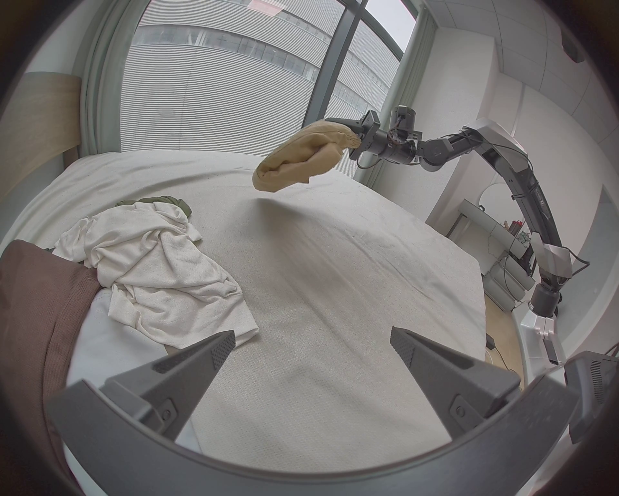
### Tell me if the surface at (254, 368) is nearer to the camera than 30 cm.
Yes

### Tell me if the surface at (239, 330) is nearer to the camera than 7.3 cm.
No

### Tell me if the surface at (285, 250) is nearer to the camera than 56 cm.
Yes

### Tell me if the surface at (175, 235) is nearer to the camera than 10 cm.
No

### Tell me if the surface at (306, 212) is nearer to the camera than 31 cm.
No

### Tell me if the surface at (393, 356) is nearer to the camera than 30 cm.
Yes

